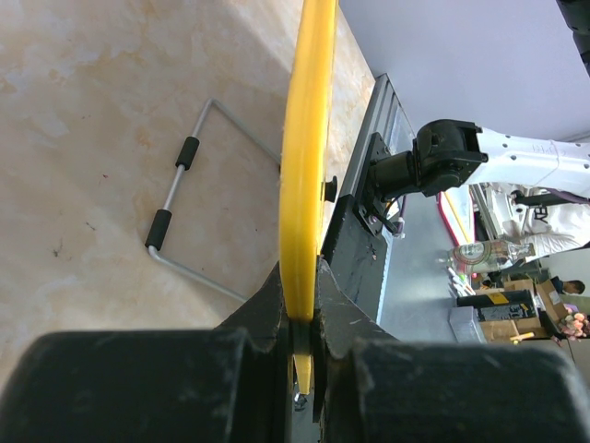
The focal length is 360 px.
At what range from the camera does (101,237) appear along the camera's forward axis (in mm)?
208

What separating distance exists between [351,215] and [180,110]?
265 mm

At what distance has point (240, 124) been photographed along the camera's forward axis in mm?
328

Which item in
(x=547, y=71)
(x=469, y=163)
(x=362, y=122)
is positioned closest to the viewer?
(x=469, y=163)

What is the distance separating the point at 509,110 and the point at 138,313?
2.687ft

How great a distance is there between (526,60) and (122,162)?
2.464ft

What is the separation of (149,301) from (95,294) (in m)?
0.033

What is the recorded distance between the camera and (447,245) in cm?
86.9

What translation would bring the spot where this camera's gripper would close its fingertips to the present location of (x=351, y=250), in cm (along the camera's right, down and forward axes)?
(6.4, 1.6, 30.1)

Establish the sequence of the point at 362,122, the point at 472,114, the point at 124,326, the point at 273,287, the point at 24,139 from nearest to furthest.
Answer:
the point at 273,287 → the point at 24,139 → the point at 124,326 → the point at 362,122 → the point at 472,114

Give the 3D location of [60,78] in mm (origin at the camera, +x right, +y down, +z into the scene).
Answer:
(-139, -83, 207)

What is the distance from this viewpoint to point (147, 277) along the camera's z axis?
0.742 ft

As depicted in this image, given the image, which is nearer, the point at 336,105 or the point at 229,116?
the point at 229,116

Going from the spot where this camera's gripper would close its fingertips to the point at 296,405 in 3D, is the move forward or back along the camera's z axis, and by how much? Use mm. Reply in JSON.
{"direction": "back", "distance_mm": 48}

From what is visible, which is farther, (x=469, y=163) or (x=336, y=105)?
(x=336, y=105)

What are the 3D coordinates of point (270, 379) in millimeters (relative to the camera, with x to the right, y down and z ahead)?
(-4, 22, 51)

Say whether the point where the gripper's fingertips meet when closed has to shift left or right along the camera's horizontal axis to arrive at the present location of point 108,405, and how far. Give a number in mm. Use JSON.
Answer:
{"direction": "left", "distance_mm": 17}

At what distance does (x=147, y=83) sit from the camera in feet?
0.843

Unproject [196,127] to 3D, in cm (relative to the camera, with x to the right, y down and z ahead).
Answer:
(-8.1, -7.5, 28.4)

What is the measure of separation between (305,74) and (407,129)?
784mm

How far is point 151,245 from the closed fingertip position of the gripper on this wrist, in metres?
0.124

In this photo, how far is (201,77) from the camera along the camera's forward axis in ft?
0.992

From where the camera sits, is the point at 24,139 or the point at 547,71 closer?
the point at 24,139

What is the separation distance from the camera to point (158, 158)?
0.823ft

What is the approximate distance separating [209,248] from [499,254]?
2.196ft

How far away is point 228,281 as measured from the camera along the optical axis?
279 millimetres

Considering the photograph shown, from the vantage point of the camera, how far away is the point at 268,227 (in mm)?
333
